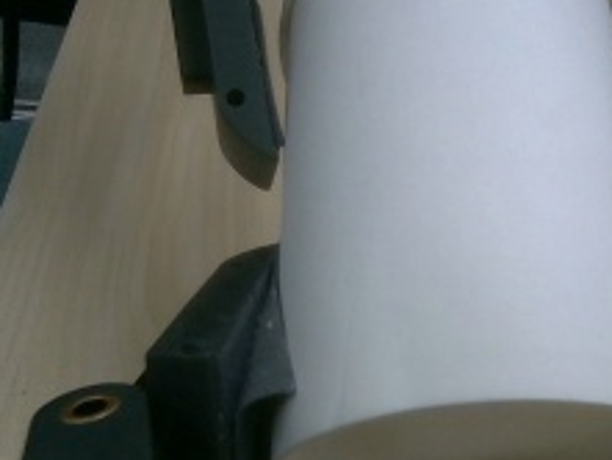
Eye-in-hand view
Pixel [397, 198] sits 0.07 meters from the camera.
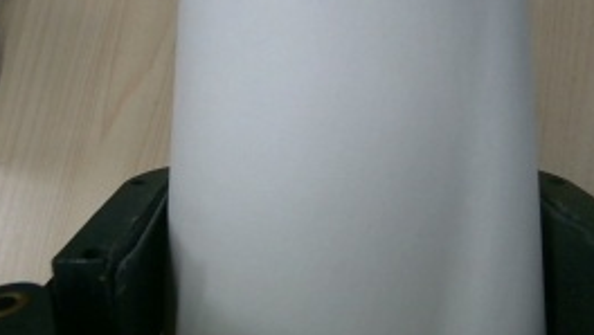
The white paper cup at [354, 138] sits 0.06 meters from the camera.
